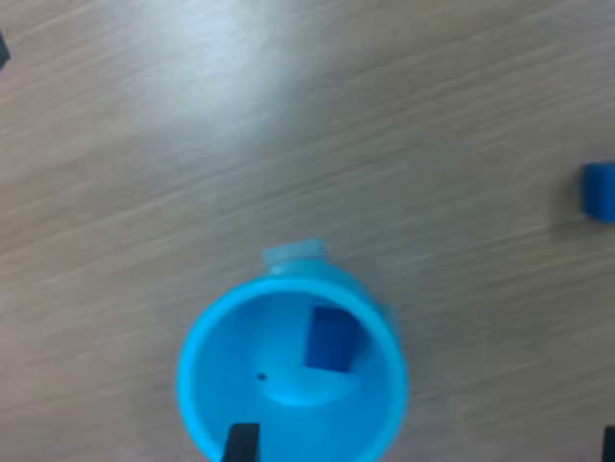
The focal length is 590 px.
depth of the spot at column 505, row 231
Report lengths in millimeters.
Maybe 308 mm.
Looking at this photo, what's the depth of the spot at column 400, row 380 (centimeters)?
The spot at column 400, row 380 sits about 24.8 cm away.
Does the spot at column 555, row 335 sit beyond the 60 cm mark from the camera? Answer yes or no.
No
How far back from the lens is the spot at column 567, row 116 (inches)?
Maybe 11.6 in.
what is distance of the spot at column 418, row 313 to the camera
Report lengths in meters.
It's 0.320 m away.
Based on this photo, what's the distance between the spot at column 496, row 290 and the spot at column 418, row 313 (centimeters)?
Roughly 4.3 cm.
